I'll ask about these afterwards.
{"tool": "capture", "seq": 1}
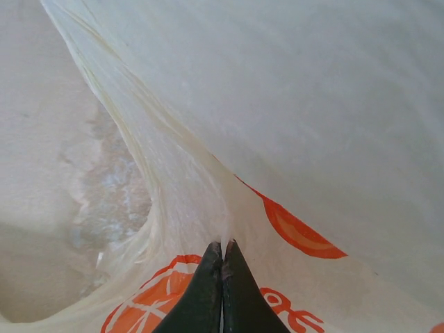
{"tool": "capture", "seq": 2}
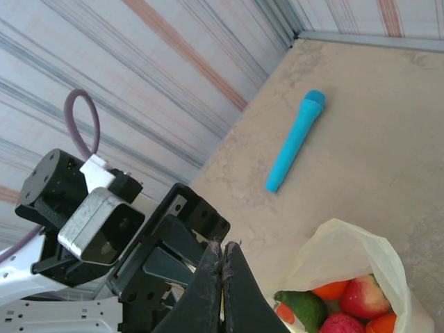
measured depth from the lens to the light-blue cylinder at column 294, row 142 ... 57 cm
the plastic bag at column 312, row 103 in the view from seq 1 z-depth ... 16 cm
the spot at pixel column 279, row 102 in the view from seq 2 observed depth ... 69 cm
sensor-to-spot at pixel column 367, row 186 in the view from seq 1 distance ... 15 cm
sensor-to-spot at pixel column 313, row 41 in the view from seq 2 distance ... 71 cm
